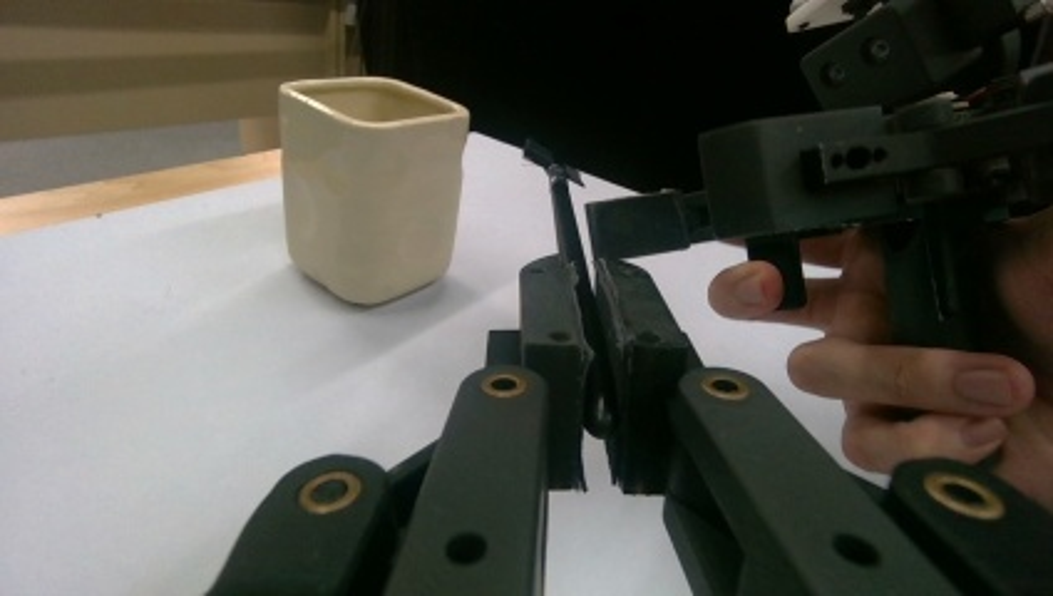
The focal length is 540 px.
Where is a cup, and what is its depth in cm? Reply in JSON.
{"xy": [373, 135], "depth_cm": 25.3}
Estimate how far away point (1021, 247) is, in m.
0.16
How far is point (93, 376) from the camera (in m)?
0.24
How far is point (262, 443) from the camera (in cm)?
22.3
